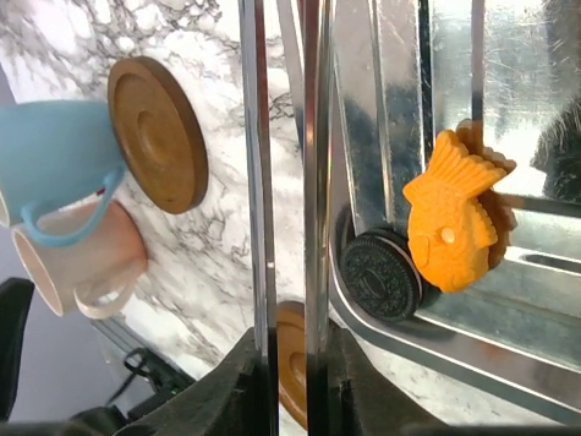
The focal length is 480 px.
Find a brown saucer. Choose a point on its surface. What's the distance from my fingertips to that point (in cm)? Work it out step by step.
Where the fingertips would meet: at (298, 335), depth ≈ 14.9 cm
Brown saucer: at (153, 118), depth ≈ 33.1 cm
Forward = object depth − fingertip depth = 33.1 − 14.9 = 18.2 cm
Right of the fingertips ≈ -10.9 cm
Down from the fingertips ≈ -12.8 cm
Distance = √(forward² + right² + down²) = √(18.2² + (-10.9)² + (-12.8)²) = 24.8 cm
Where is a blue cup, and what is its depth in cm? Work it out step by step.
Location: (39, 157)
Edges: (29, 104), (55, 245)
Apparent size = √((55 − 29)² + (245 − 104)²) = 143 px
Actual size ≈ 10.5 cm
Depth = focal length × actual size ÷ apparent size = 480 × 10.5 ÷ 143 = 35.2 cm
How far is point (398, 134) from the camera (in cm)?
20.0
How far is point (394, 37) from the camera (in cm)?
18.2
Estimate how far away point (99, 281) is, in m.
0.432
